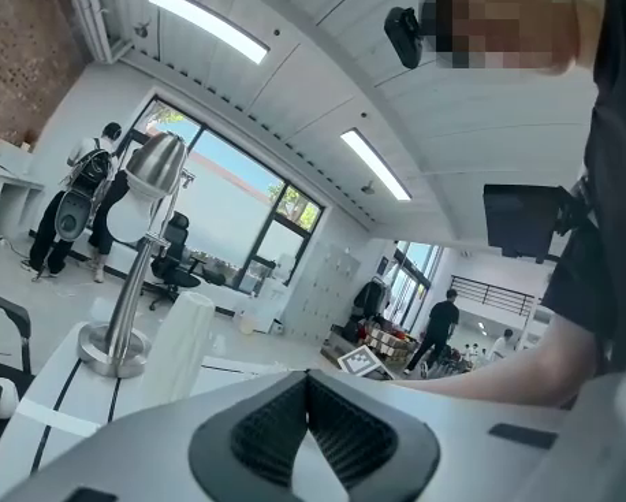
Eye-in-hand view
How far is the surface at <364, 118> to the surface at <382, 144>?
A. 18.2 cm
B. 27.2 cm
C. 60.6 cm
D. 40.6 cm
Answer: D
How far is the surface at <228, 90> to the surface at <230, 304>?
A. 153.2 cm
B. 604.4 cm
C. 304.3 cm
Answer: C
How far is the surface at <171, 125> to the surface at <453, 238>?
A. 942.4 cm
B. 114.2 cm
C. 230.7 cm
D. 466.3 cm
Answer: D
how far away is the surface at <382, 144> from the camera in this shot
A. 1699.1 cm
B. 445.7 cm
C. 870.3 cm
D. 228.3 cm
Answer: D
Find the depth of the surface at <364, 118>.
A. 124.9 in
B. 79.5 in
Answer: B
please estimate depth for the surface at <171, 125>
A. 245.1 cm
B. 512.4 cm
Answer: A
